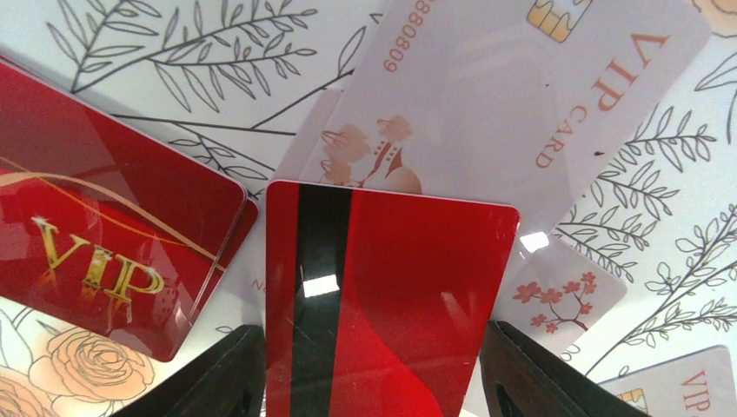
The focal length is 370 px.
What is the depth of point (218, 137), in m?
0.075
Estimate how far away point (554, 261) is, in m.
0.087
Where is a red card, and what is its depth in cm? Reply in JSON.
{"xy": [388, 261], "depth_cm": 8.4}
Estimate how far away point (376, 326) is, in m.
0.091
